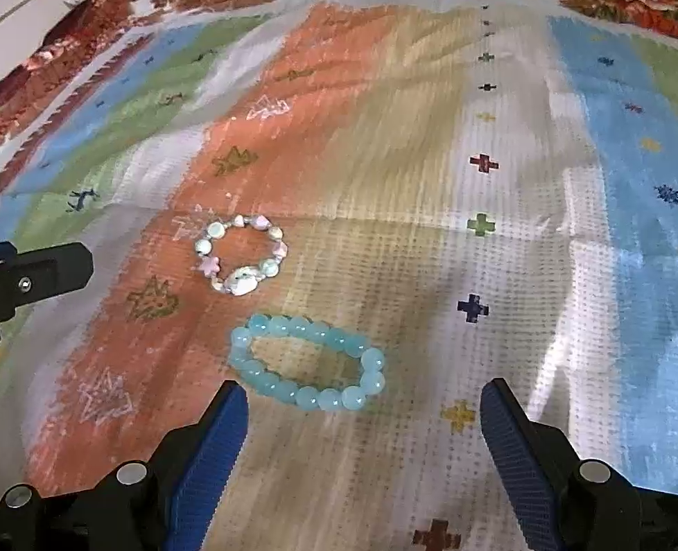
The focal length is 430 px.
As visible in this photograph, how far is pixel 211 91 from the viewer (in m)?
0.41

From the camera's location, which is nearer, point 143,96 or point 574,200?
point 574,200

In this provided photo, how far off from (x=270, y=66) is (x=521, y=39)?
0.917ft

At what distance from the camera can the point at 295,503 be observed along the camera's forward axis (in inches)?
6.68

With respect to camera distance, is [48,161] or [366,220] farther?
[48,161]

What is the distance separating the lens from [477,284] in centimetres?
21.9

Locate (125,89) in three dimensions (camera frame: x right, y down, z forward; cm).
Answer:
(-28.4, -24.3, 47.2)

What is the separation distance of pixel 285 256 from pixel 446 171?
0.12 metres

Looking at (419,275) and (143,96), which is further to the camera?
(143,96)

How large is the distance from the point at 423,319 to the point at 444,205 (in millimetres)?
80

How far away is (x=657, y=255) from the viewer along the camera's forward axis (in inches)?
8.14

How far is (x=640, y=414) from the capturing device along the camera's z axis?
16.0cm

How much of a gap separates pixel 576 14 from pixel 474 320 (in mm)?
507

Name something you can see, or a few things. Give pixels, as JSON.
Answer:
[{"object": "turquoise bead bracelet", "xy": [306, 362]}]

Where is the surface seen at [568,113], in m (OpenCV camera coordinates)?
(0.185, -0.135, 0.295)

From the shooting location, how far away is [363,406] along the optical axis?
7.59 inches

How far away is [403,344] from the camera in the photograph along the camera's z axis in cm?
20.8

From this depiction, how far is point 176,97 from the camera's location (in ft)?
1.38
